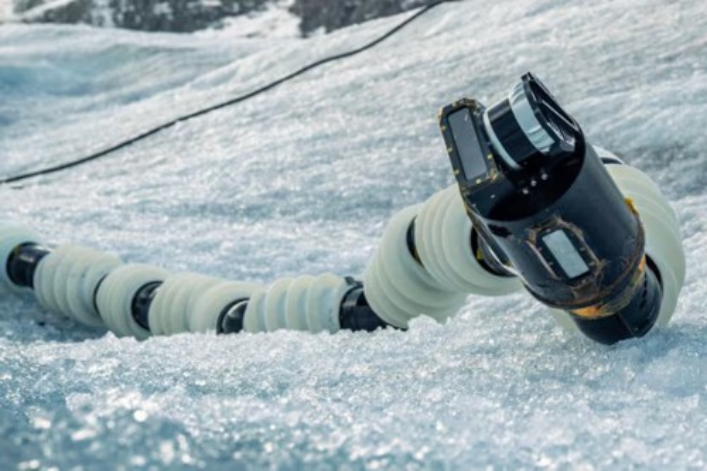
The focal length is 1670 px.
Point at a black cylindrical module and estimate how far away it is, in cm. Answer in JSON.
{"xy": [550, 210], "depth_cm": 168.5}
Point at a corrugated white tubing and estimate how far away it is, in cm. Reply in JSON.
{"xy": [655, 235], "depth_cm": 197.3}
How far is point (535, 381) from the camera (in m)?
1.795
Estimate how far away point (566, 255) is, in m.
1.731
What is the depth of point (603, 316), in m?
1.822
